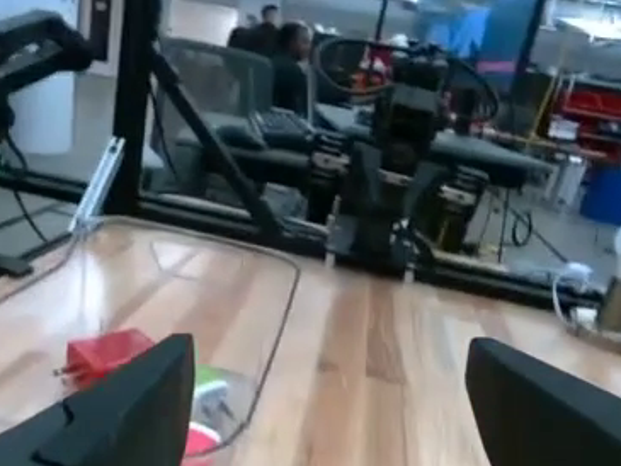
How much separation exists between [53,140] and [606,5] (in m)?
4.574

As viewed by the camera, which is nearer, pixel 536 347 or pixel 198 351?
pixel 198 351

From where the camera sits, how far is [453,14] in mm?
1350

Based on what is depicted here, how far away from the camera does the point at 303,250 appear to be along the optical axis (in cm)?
77.4

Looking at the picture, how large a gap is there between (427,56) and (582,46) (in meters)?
4.813

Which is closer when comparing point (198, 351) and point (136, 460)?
point (136, 460)

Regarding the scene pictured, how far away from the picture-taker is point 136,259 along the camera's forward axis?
2.100 feet

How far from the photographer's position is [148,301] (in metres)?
0.544

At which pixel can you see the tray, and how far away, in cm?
(77, 296), 52.2 cm

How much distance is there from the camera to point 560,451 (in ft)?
0.252

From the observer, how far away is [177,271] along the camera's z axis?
63.1 cm

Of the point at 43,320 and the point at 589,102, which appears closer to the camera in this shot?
the point at 43,320

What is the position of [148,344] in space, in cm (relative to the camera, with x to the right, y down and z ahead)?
(-12.2, 8.4, 40.5)

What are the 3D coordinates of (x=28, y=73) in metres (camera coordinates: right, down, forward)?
(-0.441, -0.248, 0.849)

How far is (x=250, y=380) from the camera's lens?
1.461 feet

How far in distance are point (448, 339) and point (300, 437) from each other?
0.270 metres

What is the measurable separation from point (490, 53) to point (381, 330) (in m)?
0.727

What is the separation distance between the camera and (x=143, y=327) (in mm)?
493
